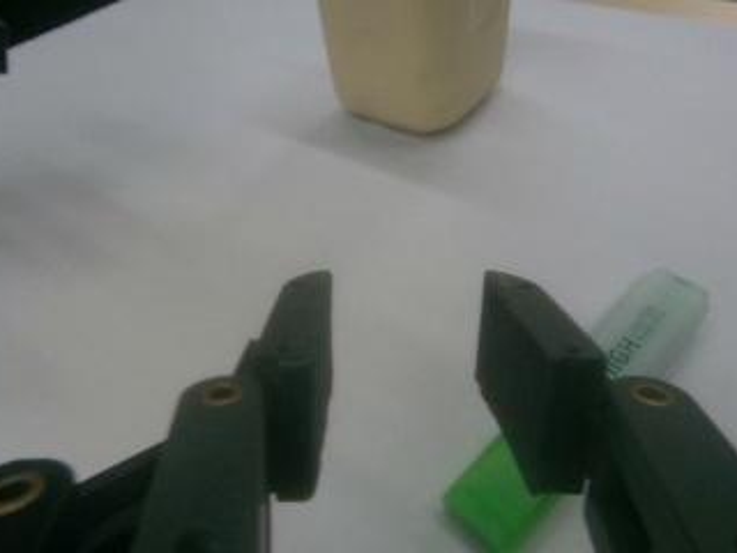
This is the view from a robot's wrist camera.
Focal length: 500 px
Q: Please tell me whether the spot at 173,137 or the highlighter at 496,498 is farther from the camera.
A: spot at 173,137
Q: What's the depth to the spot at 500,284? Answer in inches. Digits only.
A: 3.7
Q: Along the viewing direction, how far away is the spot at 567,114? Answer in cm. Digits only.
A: 28.8
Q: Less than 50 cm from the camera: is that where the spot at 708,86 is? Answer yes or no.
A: Yes.
